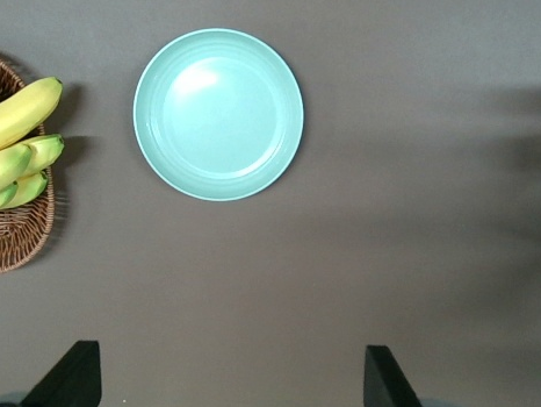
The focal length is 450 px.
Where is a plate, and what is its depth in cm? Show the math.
Location: (217, 99)
Opposite edges: (218, 29), (218, 200)
Size in the image = 200 - 29 = 171 px
Physical size: about 19.8 cm
Depth = focal length * physical size / size in the image = 450 * 19.8 / 171 = 52.1 cm
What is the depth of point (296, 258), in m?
0.59
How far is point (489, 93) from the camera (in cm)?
54.2
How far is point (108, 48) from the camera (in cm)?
52.7
